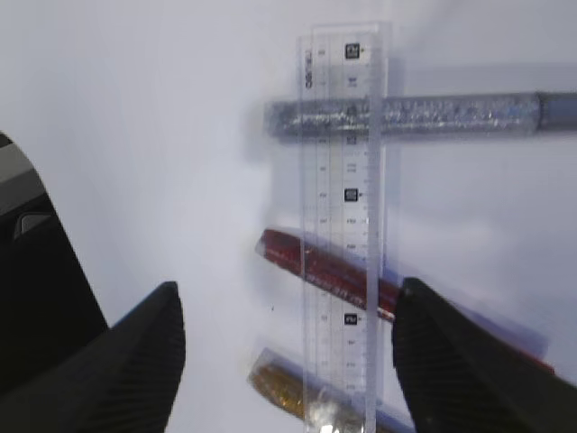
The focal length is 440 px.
From the camera, how far is point (155, 409) in m? Just the number.
=> 0.097
What's the depth to point (329, 216) in m? Just the number.
=> 0.181
Distance of point (427, 177) relative to point (329, 216) in m? Just the number.
=> 0.042
Determine whether point (64, 180) or point (537, 417) is closer to the camera.
=> point (537, 417)
Tell me the distance from the viewpoint to point (427, 177). In m, please. Just the number.
=> 0.176
How far from the camera would you say point (218, 344) is in m? Just the number.
=> 0.207
Depth estimate for point (80, 143), please. In m, please. Just the number.
=> 0.195
